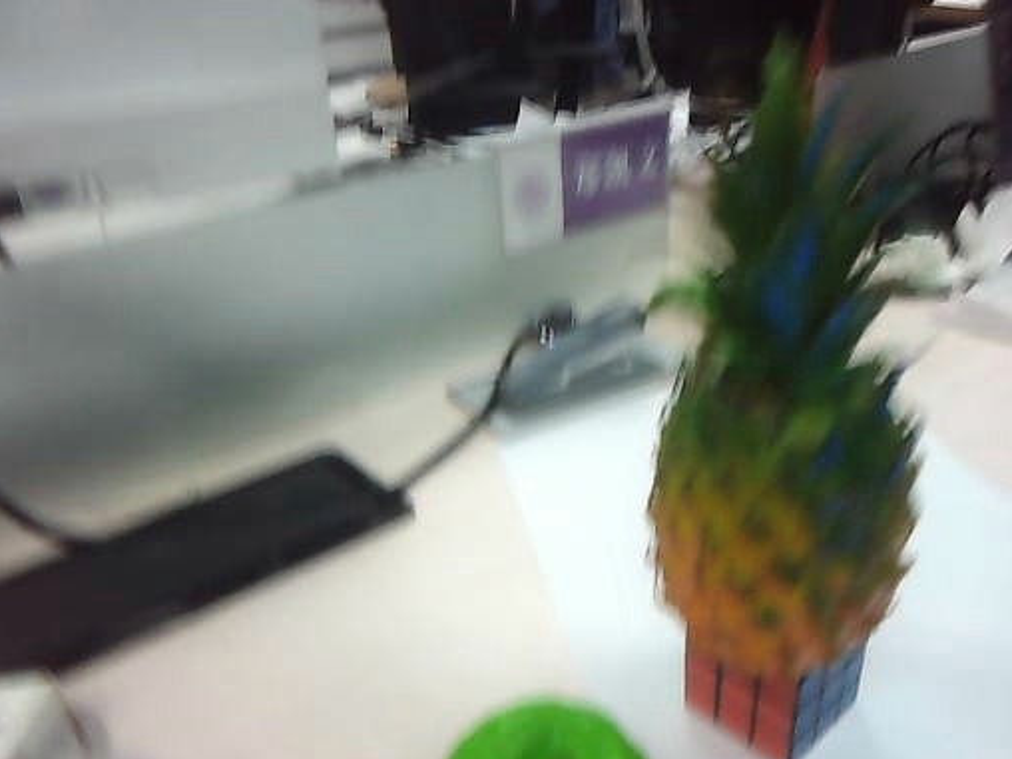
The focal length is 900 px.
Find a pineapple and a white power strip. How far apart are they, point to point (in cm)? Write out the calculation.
Pineapple: pixel (779, 499), depth ≈ 29.9 cm
White power strip: pixel (4, 728), depth ≈ 36.2 cm
Difference across the image ≈ 31.0 cm
Depth difference = 36.2 - 29.9 = 6.3 cm
Total distance = √(difference across the image² + depth difference²) = √(31.0² + 6.3²) = 31.6 cm
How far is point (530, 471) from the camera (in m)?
0.595
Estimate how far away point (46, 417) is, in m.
0.542
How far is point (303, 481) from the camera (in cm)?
58.4
